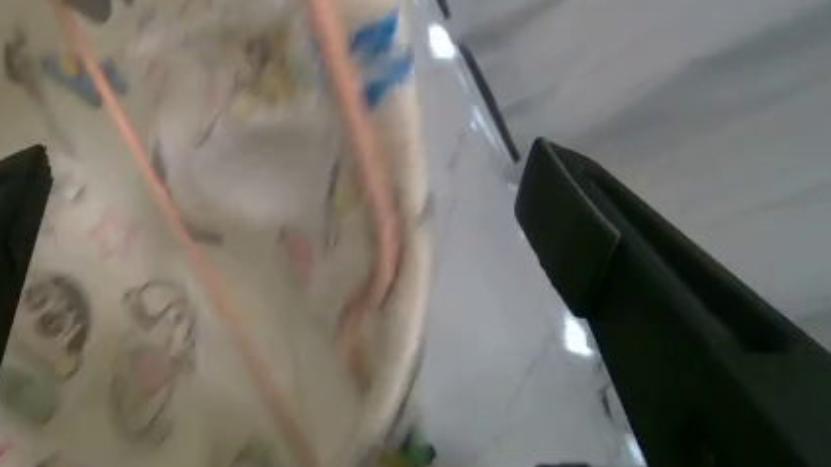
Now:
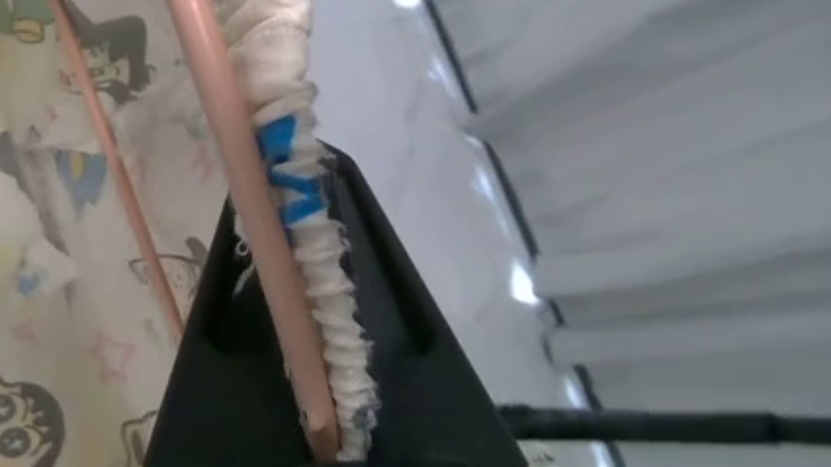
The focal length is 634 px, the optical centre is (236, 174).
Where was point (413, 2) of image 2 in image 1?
[450, 54]
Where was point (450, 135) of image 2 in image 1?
[493, 184]
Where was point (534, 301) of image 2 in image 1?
[589, 353]
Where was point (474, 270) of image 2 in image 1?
[524, 321]
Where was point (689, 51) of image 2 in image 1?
[736, 96]
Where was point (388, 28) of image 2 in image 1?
[428, 79]
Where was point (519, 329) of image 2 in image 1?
[575, 381]
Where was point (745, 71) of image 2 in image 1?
[798, 115]
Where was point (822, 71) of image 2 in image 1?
out of view
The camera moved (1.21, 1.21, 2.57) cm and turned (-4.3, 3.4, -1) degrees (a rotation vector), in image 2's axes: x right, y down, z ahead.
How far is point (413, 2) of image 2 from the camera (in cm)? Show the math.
Match in image 1: (450, 54)
Lens distortion: small
With the camera's turn undone = (450, 54) rotated by (4.3, -3.4, 1) degrees = (415, 10)
Disparity in y = 10 - 2 = 8 px, too small to triangulate
Estimated depth ≈ 159.0 cm
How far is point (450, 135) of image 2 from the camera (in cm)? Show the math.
Match in image 1: (493, 184)
Lens distortion: small
With the camera's turn undone = (493, 184) rotated by (4.3, -3.4, 1) degrees = (451, 141)
Disparity in y = 141 - 135 = 6 px, too small to triangulate
Estimated depth ≈ 152.1 cm
